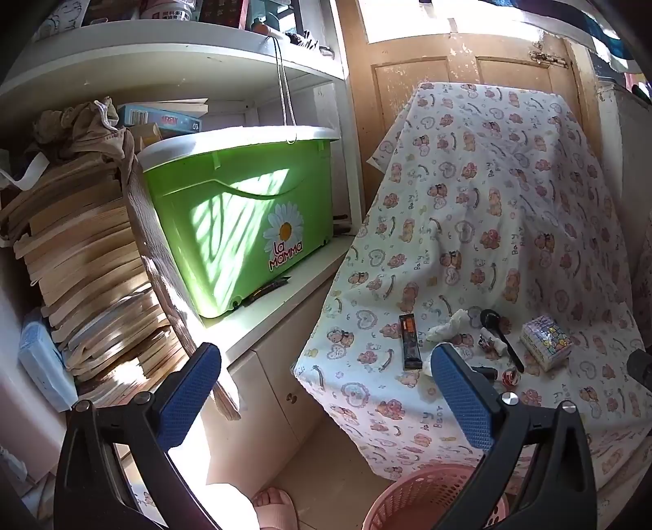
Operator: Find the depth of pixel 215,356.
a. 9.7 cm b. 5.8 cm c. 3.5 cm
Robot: a
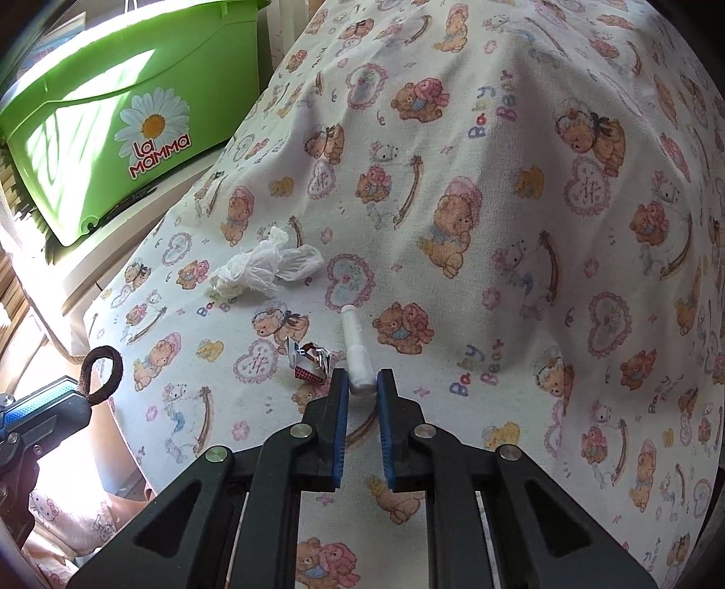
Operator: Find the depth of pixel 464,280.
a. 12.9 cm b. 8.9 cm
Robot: a
